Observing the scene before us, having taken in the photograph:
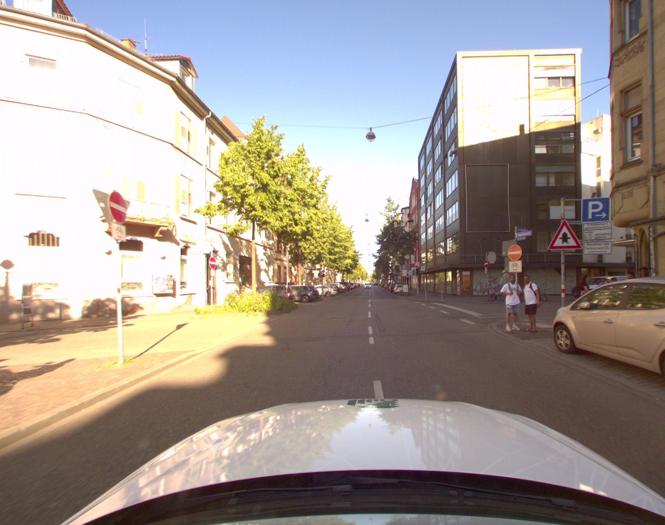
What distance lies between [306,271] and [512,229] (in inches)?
1339

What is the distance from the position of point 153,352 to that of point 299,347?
3221 millimetres

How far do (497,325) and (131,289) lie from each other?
17776mm

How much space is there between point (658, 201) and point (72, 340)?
17415 mm

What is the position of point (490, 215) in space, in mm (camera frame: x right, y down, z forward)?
(14978, -4357, 27938)

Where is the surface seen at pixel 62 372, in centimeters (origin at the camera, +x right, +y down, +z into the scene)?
(-456, 187, 579)

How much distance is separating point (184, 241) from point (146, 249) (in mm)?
2555

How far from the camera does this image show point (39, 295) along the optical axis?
15.6 metres

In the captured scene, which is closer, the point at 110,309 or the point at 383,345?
the point at 383,345

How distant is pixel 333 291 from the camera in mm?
39130

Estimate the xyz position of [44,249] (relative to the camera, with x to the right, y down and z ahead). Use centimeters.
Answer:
(-1288, -52, 1576)

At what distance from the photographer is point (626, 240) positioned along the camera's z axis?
1140 centimetres

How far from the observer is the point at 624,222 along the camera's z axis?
31.9 feet

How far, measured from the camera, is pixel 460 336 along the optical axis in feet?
27.2

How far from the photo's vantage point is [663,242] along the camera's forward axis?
25.8ft

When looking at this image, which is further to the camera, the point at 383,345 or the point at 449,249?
the point at 449,249

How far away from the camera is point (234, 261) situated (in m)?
26.9

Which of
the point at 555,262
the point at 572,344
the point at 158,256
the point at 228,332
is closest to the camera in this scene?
the point at 572,344

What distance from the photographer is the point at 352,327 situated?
34.0 feet

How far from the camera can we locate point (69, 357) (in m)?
7.37

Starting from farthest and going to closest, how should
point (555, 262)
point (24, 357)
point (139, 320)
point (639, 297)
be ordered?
point (555, 262)
point (139, 320)
point (24, 357)
point (639, 297)

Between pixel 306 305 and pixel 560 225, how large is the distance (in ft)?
54.8

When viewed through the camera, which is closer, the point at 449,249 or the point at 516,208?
the point at 516,208
